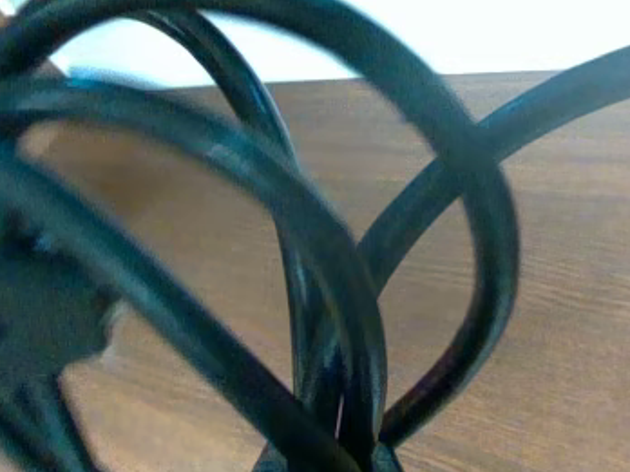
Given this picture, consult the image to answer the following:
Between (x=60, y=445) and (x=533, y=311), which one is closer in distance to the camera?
(x=60, y=445)

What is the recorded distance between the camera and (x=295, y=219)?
82 millimetres

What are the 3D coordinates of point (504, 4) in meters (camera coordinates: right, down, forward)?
(0.173, -0.210, 0.534)

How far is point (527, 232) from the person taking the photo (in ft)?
1.550

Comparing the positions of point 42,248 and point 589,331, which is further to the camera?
point 589,331

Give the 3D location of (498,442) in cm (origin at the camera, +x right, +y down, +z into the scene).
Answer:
(12.6, 14.1, 38.9)

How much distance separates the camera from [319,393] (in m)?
0.095

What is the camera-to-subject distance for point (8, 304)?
91mm

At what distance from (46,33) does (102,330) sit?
0.046 m

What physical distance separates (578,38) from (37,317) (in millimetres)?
551

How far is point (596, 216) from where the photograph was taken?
451 millimetres

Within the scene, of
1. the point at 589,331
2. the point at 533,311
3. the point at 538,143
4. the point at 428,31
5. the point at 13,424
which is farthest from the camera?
the point at 428,31

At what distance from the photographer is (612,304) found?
40.6cm

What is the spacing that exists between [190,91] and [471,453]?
2.192 ft

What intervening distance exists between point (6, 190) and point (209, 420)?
46.6 centimetres

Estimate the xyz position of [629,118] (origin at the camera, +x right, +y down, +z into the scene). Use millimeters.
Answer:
(267, -100, 489)

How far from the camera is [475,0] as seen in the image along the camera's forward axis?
544 mm

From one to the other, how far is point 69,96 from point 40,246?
0.026 metres

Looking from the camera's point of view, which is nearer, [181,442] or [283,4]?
[283,4]

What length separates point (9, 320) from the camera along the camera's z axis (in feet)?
0.305

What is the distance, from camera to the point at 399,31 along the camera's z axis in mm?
617

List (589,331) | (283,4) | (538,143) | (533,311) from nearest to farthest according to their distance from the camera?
(283,4), (589,331), (533,311), (538,143)

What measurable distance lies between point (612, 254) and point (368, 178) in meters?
0.249
